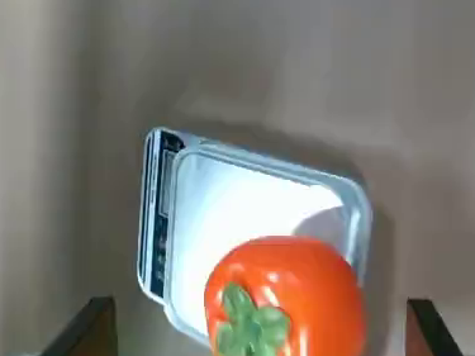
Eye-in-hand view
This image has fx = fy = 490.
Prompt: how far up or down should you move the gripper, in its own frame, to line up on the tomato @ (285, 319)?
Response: Down by 3.9 centimeters

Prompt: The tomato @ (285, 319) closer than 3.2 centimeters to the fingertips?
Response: No

